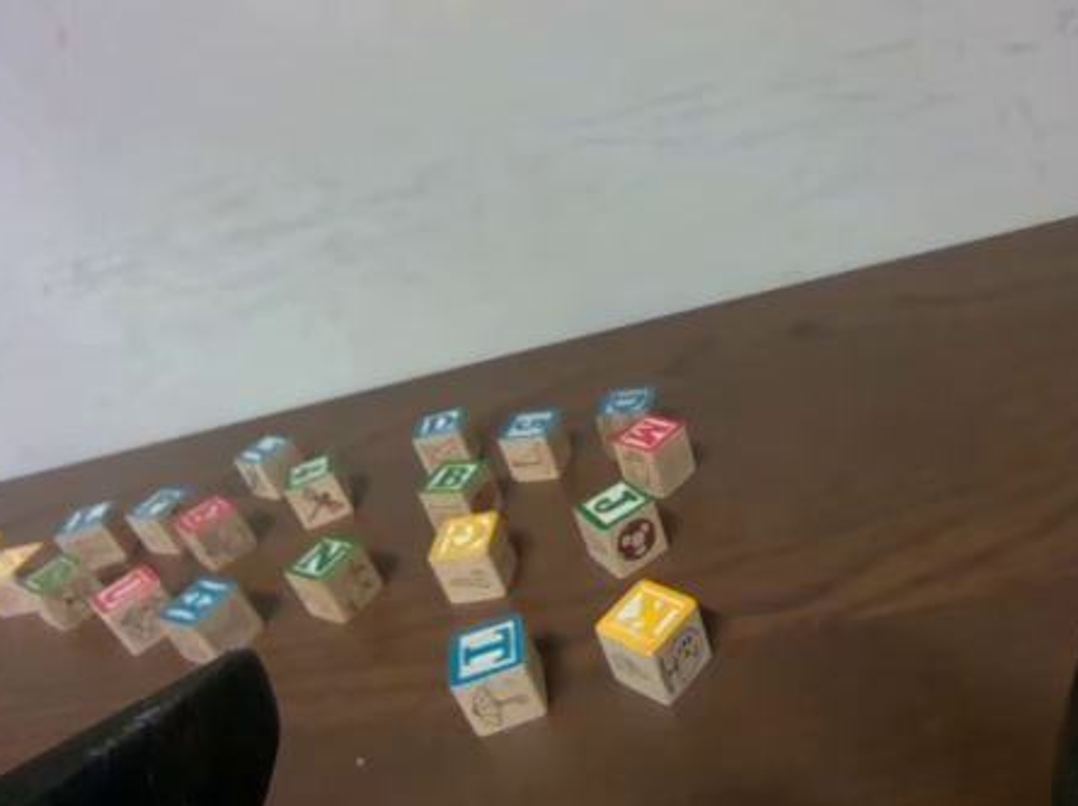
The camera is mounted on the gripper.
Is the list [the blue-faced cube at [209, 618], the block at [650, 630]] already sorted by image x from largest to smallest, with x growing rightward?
No.
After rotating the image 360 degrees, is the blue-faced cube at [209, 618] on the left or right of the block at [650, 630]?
Left.
